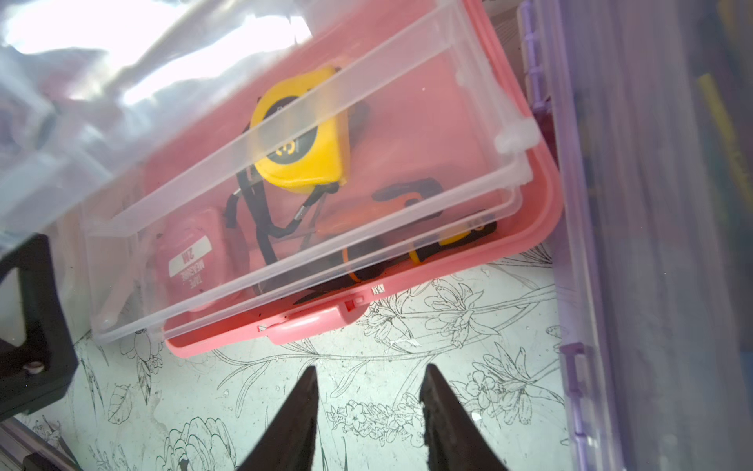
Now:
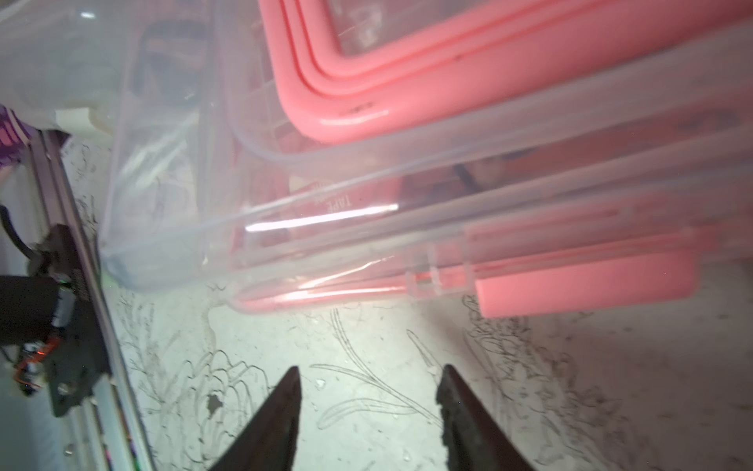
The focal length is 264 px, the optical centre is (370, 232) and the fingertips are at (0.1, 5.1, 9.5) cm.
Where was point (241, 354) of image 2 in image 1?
[182, 419]
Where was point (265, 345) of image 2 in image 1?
[191, 400]
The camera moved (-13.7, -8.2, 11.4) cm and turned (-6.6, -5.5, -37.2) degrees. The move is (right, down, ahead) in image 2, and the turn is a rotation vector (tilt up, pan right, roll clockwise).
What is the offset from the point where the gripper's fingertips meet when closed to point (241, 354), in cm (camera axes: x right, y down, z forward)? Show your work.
In image 1: (182, 419)
Lens distortion: small
With the camera's turn undone = (182, 419) rotated by (6.6, 5.5, 37.2) degrees = (167, 244)
Disparity in y = 244 - 354 = -110 px
Pixels from centre = 244 - 232 = 12 px
Depth = (focal length · move down - pixels from centre · move ahead) / disparity = (264 · (-8.2) - 12 · 11.4) / (-110) = (-2164.8 - 136.8) / (-110) = -2301.6 / (-110) = 20.9 cm
Right of the camera ≈ -10.2 cm
Down from the camera ≈ 9.0 cm
Offset = (right, down, depth) - fingertips = (-10.2, 9.0, 20.9) - (0.1, 5.1, 9.5) = (-10.3, 3.9, 11.4) cm
Is that point where the fingertips would close? no
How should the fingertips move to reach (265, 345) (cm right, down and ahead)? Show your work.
In image 1: (191, 400)
Lens distortion: small
With the camera's turn undone = (191, 400) rotated by (6.6, 5.5, 37.2) degrees = (182, 235)
Disparity in y = 235 - 345 = -110 px
Pixels from centre = 235 - 232 = 3 px
Depth = (focal length · move down - pixels from centre · move ahead) / disparity = (264 · (-8.2) - 3 · 11.4) / (-110) = (-2164.8 - 34.2) / (-110) = -2199 / (-110) = 20.0 cm
Right of the camera ≈ -7.9 cm
Down from the camera ≈ 7.9 cm
Offset = (right, down, depth) - fingertips = (-7.9, 7.9, 20.0) - (0.1, 5.1, 9.5) = (-8.0, 2.8, 10.5) cm
Is that point where the fingertips would close? no
